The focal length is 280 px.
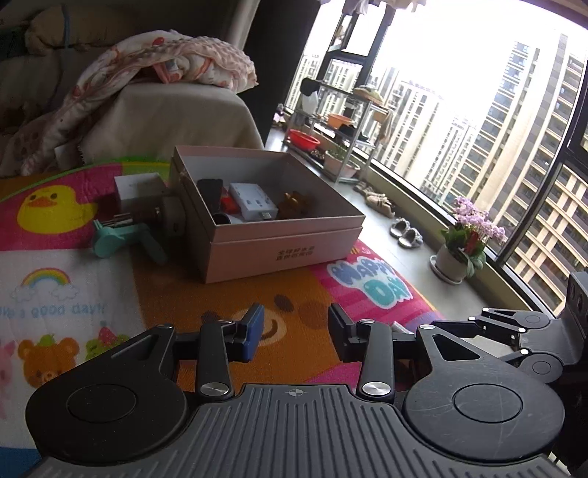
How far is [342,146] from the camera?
2.42 m

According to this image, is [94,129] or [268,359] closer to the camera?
[268,359]

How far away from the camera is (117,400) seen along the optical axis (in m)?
0.05

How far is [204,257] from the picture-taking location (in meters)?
0.25

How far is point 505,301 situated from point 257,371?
191.9 centimetres

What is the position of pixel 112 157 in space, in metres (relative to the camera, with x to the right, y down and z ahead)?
(-0.314, -0.147, 0.382)

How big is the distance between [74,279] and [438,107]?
2.57 metres

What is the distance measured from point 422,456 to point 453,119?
248.6 cm

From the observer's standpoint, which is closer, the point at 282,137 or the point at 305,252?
the point at 305,252

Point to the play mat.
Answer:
[228,294]

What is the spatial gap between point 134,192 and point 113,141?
16.8 cm

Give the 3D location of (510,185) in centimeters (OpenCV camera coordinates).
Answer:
(159.2, -41.6, 153.6)

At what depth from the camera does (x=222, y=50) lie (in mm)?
438

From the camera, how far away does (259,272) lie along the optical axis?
0.939 ft

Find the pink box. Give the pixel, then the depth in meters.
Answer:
[272, 239], 0.264 meters

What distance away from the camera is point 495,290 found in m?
1.48

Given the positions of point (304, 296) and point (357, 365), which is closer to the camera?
point (357, 365)

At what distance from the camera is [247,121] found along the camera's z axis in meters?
0.49

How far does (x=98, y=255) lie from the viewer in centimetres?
22.3
